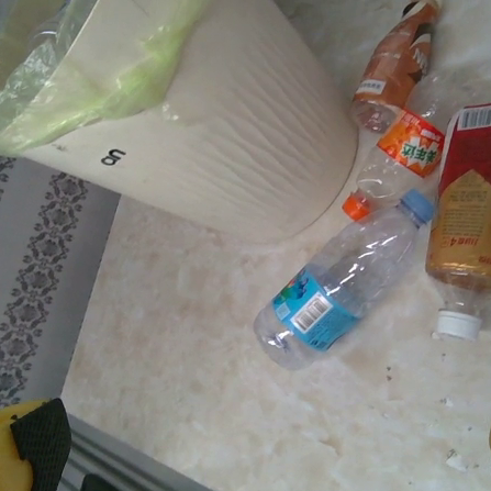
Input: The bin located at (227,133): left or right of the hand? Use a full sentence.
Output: To bring the tool in line with the bin located at (227,133), nudge it left.
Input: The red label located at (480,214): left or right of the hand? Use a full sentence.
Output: To bring the tool in line with the red label located at (480,214), nudge it right.
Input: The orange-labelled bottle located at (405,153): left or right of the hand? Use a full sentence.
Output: To bring the tool in line with the orange-labelled bottle located at (405,153), nudge it right.
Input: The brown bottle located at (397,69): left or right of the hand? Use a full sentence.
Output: To bring the tool in line with the brown bottle located at (397,69), nudge it right.
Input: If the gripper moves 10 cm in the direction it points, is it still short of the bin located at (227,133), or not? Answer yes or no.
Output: yes
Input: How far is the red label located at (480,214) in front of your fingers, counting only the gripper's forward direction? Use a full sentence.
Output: The forward distance from the fingertips along the tool axis to the red label located at (480,214) is 8.8 in.
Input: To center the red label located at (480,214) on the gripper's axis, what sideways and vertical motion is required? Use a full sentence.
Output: In the tool frame, pointing the fingers straight at the red label located at (480,214) calls for a shift of 5.8 in right and 1.4 in down.
